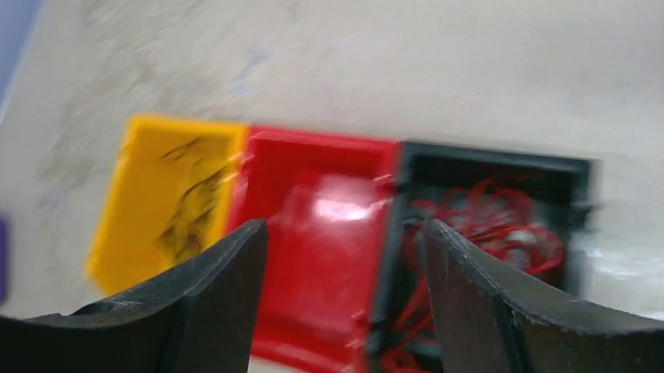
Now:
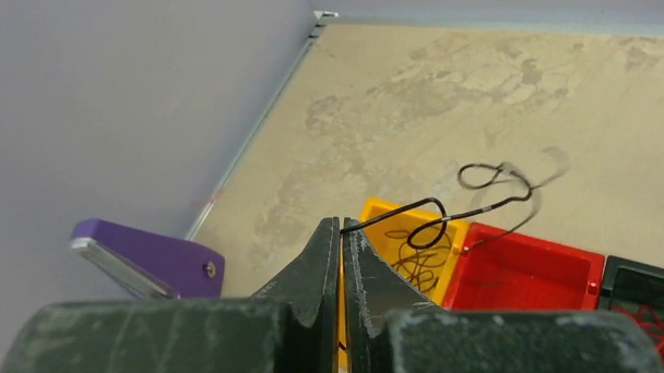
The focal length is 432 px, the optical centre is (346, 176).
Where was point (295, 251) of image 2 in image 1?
[85, 194]
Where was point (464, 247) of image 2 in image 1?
[244, 159]
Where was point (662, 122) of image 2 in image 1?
out of view
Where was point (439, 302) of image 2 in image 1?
[219, 235]
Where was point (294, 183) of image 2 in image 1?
[76, 109]
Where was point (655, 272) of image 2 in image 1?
[451, 152]
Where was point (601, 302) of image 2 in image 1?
[396, 200]
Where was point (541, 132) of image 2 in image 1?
out of view
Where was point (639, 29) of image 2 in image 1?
out of view
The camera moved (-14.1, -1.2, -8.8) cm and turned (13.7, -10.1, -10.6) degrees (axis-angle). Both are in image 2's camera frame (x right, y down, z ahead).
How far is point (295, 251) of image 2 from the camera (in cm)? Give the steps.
Same point in image 1: (85, 194)
Lens distortion: small
With the camera's turn undone = (85, 194) rotated by (-13.7, 10.1, 10.6) degrees = (167, 254)
Parallax in x = 167 − 295 = -128 px
Pixels from centre = 167 − 346 = -179 px
Depth = (focal length × move right − pixels from centre × move ahead) / parallax = (432 × (-14.1) − (-179) × (-8.8)) / (-128) = (-6091.2 − 1575.2) / (-128) = -7666.4 / (-128) = 59.9 cm
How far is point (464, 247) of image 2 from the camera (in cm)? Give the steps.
Same point in image 1: (244, 159)
Lens distortion: small
With the camera's turn undone = (244, 159) rotated by (-13.7, 10.1, 10.6) degrees = (316, 251)
Parallax in x = 316 − 464 = -148 px
Pixels from centre = 316 − 346 = -30 px
Depth = (focal length × move right − pixels from centre × move ahead) / parallax = (432 × (-14.1) − (-30) × (-8.8)) / (-148) = (-6091.2 − 264) / (-148) = -6355.2 / (-148) = 42.9 cm
